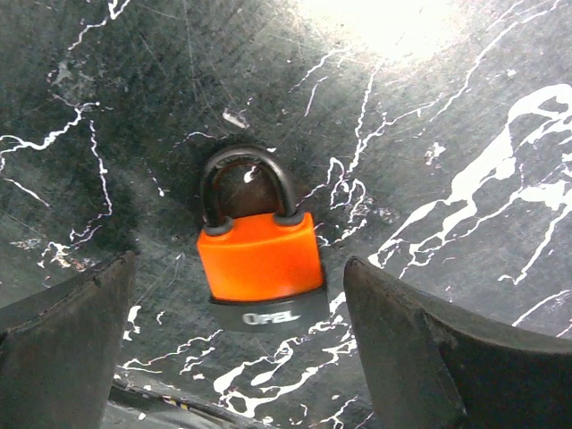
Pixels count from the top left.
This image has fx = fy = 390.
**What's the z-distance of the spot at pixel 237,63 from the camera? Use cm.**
about 11.7 centimeters

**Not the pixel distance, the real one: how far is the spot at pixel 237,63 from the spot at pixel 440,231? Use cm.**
about 10.4 centimeters

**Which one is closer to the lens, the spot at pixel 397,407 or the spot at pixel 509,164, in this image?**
the spot at pixel 397,407

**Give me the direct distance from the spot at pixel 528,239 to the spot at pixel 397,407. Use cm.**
about 10.8 centimeters

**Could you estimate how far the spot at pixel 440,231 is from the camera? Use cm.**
about 16.4 centimeters

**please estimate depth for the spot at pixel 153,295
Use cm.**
about 16.4 centimeters

